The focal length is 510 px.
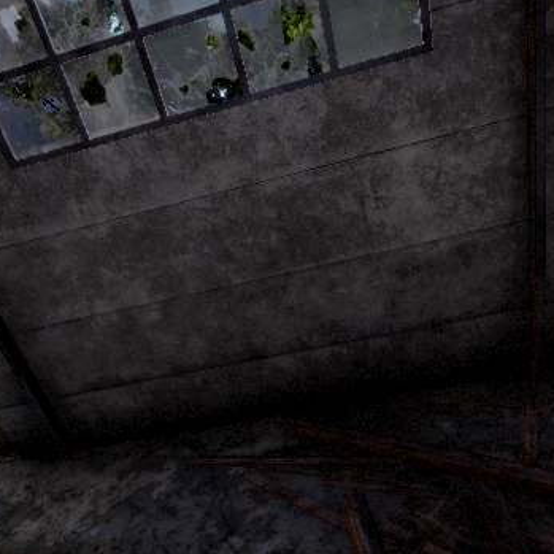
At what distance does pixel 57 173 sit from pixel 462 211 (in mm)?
5473

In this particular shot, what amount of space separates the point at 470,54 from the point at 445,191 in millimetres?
1567

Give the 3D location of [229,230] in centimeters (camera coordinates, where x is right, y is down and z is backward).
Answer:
(-67, -61, -725)

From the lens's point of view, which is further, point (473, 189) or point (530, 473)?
point (473, 189)

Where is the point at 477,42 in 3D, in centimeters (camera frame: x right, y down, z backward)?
(230, -265, -630)

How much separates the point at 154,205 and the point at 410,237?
356cm

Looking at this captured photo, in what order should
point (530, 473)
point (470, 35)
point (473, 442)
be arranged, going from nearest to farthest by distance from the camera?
point (530, 473)
point (470, 35)
point (473, 442)

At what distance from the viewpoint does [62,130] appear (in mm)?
26751

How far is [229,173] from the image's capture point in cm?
696

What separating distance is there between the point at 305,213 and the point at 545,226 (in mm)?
3120

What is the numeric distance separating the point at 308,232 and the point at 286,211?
1.39 feet

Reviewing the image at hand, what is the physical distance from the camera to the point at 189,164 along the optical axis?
6931 millimetres

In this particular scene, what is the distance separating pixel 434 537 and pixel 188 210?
521 centimetres

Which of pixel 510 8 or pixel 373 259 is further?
pixel 373 259

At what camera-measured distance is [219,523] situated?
6557mm

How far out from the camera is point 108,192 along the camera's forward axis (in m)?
7.12

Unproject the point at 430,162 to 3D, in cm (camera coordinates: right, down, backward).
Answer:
(198, -142, -681)

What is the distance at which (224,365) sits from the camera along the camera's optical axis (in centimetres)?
811

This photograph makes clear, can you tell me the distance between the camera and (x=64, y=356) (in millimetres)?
8150

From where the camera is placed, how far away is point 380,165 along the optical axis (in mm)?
6846

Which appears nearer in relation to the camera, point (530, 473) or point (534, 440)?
point (530, 473)

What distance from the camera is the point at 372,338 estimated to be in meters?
7.81

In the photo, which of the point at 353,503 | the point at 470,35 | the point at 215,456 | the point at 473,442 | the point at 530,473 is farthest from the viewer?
the point at 215,456
